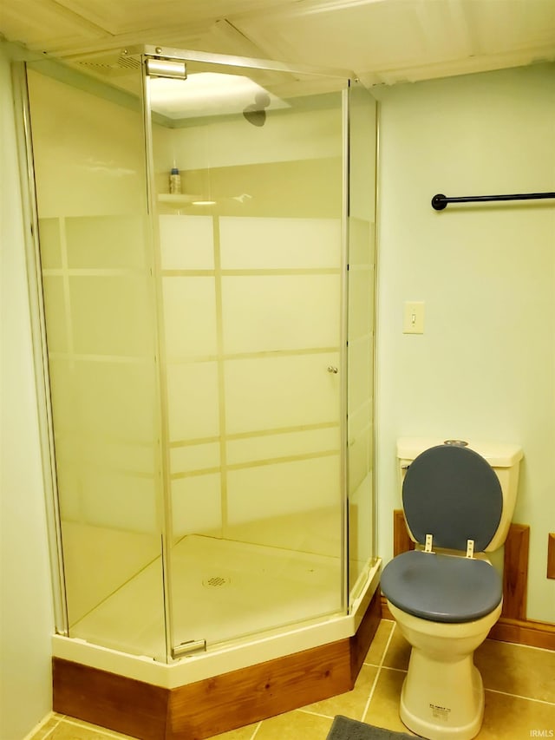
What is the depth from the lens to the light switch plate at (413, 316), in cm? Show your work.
Opposite edges: (414, 301), (413, 334)
True size across the view: about 12.8 cm
Apparent size = sqrt((414 - 413)^2 + (334 - 301)^2) = 33 px
Focal length: about 570 px
Depth = focal length * true size / apparent size = 570 * 12.8 / 33 = 221.1 cm
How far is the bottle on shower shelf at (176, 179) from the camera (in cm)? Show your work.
Opposite edges: (174, 167), (176, 194)
True size across the view: about 9.6 cm
Apparent size = sqrt((176 - 174)^2 + (194 - 167)^2) = 27 px
Depth = focal length * true size / apparent size = 570 * 9.6 / 27 = 202.7 cm
